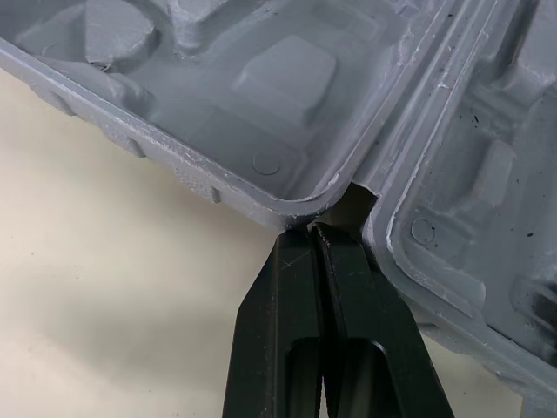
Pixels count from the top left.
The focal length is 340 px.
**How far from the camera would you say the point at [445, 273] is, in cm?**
7.8 centimetres

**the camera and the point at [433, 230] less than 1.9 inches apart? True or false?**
false

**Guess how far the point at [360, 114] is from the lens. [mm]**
108 millimetres

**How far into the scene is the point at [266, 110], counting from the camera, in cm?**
10.8 centimetres

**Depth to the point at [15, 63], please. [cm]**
8.5 centimetres

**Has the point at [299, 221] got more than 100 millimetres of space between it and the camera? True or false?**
false

